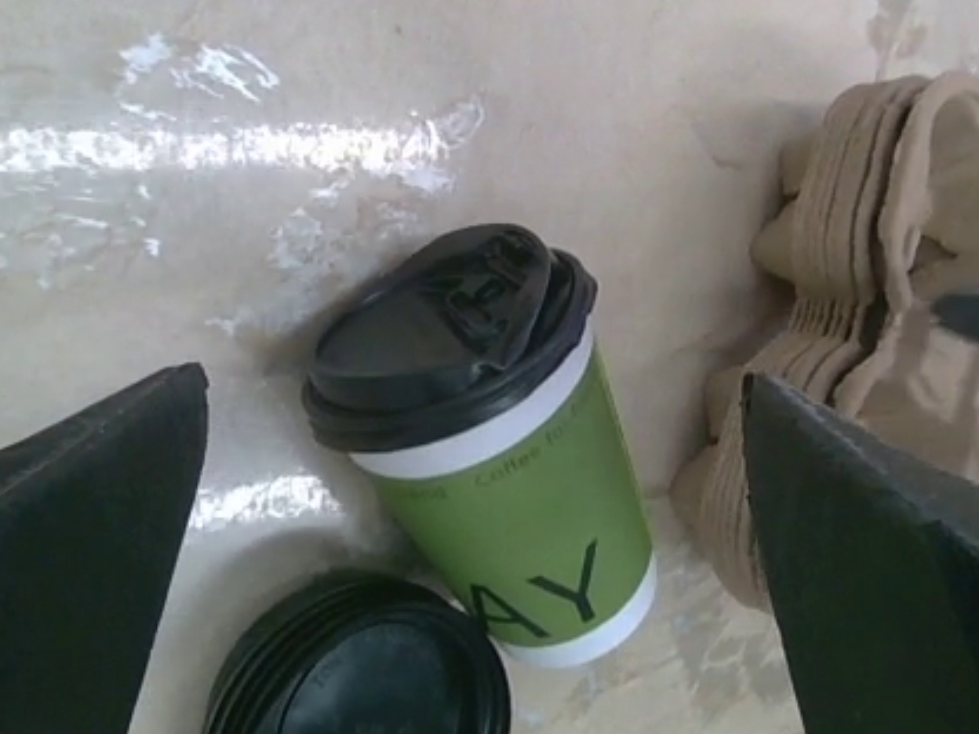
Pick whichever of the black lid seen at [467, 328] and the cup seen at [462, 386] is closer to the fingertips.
the cup
